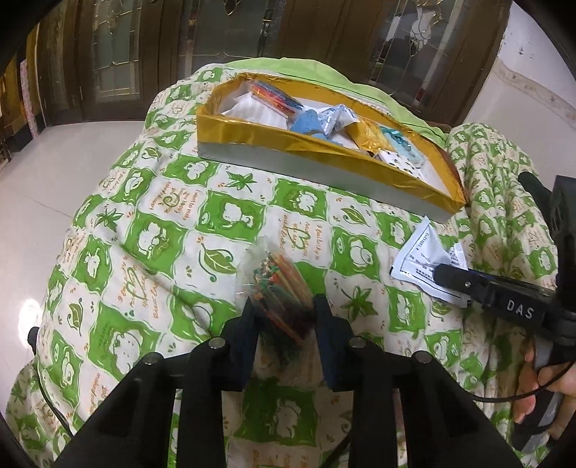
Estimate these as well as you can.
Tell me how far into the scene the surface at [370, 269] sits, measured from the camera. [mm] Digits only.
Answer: 157
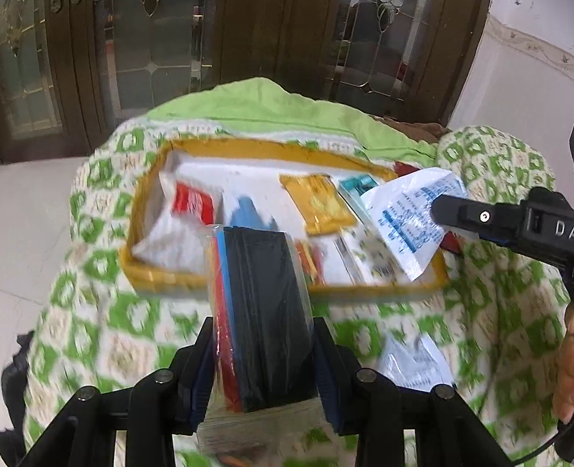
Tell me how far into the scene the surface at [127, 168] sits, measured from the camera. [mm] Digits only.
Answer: 293
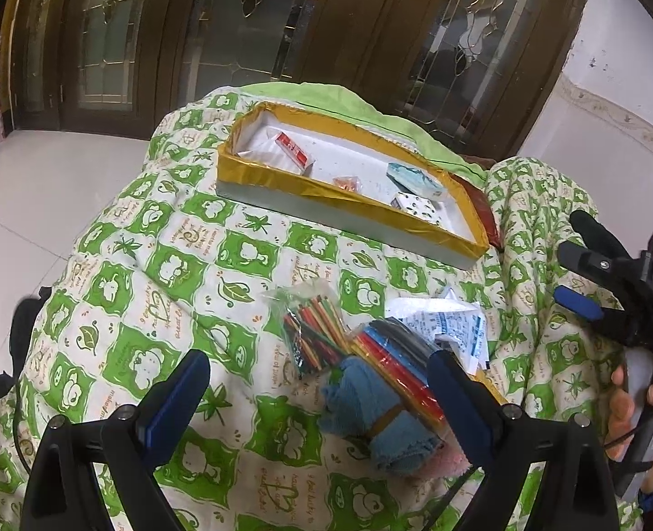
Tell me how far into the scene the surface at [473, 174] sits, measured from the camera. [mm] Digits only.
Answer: 487
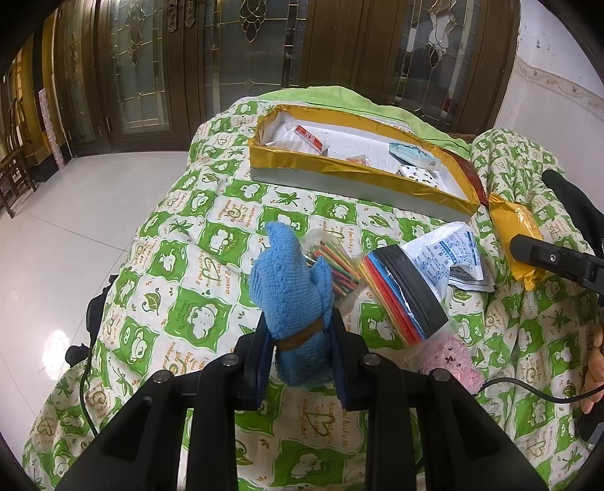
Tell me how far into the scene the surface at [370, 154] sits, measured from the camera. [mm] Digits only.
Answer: 330
